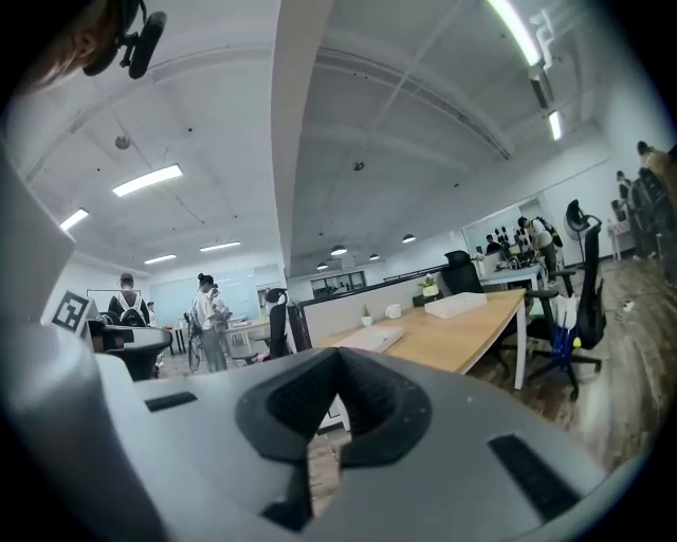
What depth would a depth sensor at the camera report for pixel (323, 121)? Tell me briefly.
The depth is 2.02 metres.
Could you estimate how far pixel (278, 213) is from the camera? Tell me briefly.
Approximately 2.00 metres.
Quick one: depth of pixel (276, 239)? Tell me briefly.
Depth: 5.29 metres.
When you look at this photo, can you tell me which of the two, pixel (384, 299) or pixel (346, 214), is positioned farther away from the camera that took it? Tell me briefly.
It's pixel (346, 214).
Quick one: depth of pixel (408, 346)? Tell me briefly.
I'd estimate 0.59 metres.
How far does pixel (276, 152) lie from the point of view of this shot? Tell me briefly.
1.06 metres, roughly.
